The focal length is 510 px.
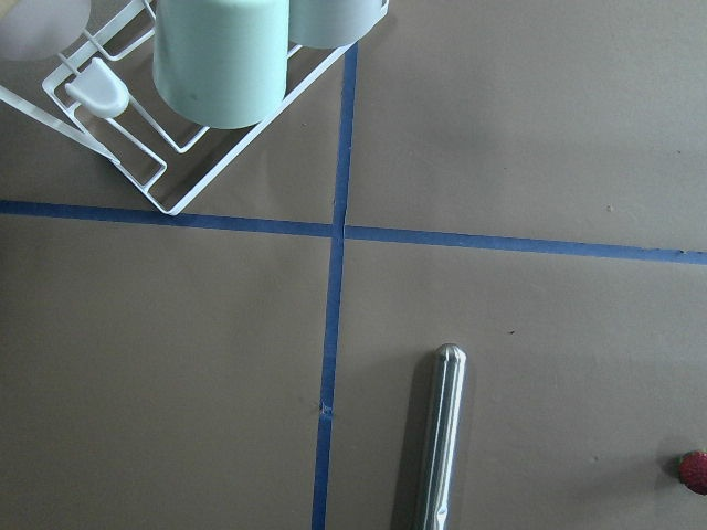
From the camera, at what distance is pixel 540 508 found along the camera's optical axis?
384mm

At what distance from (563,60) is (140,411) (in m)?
0.410

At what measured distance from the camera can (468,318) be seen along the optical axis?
38.5 cm

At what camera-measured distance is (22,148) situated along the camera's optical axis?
373 millimetres

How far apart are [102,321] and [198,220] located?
0.332 feet

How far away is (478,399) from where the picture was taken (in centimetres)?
38.4

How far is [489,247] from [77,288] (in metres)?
0.304

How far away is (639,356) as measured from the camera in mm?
389

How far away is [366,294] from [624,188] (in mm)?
213

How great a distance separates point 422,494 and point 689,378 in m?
0.223

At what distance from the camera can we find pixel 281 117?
1.252 ft

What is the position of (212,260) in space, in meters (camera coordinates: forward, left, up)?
(0.377, 0.104, 0.006)

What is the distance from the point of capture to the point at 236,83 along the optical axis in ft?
0.872

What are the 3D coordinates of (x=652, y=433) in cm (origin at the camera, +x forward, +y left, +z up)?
(38.8, -22.6, -12.6)

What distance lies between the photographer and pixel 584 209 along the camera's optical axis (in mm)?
390

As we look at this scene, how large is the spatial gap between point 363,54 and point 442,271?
0.566 ft

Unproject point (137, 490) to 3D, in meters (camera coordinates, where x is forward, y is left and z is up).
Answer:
(0.372, 0.157, -0.162)

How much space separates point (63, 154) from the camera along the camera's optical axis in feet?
1.228
